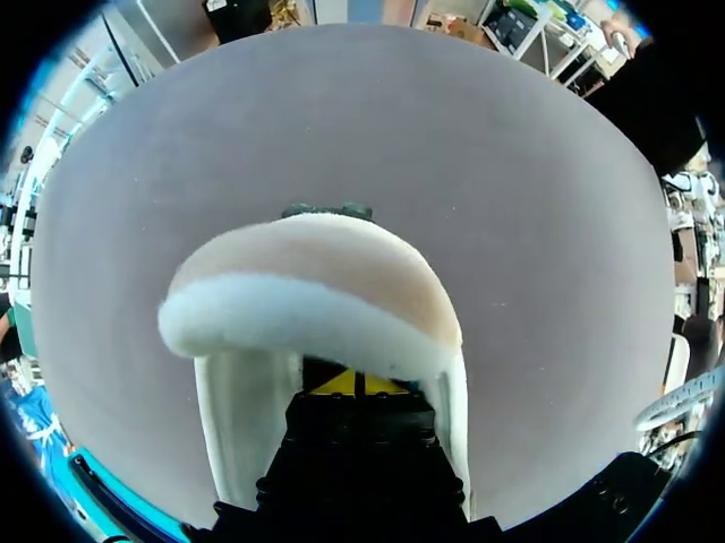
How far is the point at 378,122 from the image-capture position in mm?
146

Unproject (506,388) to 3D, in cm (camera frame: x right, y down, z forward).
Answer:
(10.9, 8.3, 14.0)

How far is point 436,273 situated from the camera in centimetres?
14.2

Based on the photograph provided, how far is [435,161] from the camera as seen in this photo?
0.146 metres

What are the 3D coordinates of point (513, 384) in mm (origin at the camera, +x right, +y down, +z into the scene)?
(115, 80, 140)

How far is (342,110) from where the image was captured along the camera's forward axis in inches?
5.75

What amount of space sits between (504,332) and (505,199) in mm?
96

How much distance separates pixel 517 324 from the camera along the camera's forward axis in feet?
0.467

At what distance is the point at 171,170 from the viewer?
13.9 centimetres

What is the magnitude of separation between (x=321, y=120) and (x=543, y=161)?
0.638ft

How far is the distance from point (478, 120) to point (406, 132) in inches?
2.81

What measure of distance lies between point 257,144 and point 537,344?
0.843 ft

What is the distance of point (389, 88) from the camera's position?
148mm

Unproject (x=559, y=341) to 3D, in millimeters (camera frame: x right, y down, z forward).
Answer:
(165, 53, 143)

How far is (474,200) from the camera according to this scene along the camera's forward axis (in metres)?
0.146

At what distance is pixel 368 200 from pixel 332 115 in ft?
0.246

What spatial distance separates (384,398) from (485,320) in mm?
99

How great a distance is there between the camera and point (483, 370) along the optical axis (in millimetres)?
140
